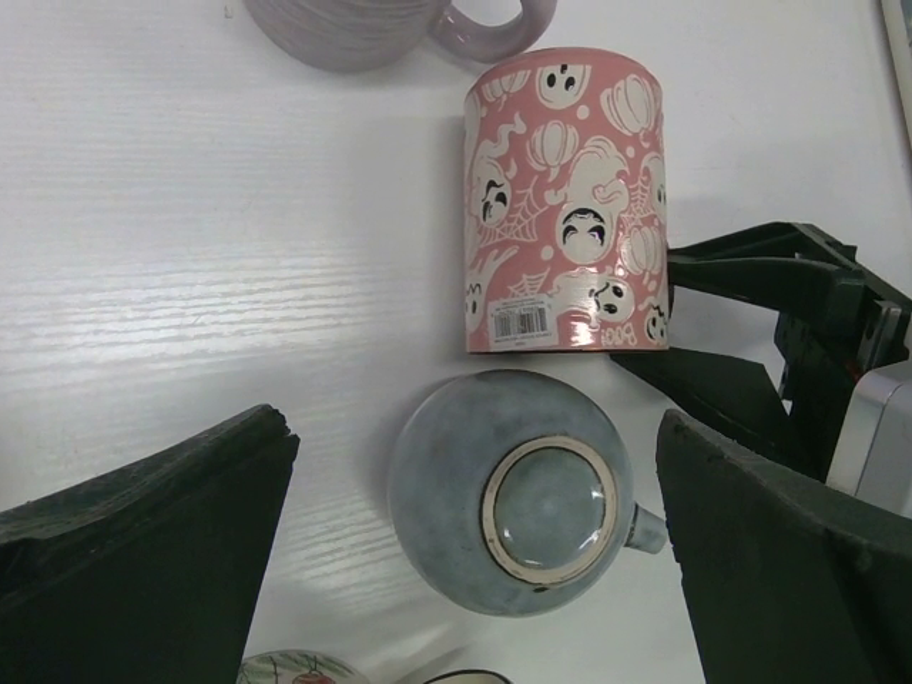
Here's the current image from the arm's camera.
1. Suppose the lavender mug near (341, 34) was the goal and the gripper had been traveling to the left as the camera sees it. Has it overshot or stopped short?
stopped short
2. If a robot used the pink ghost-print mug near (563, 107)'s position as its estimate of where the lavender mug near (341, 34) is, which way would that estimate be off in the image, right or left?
right
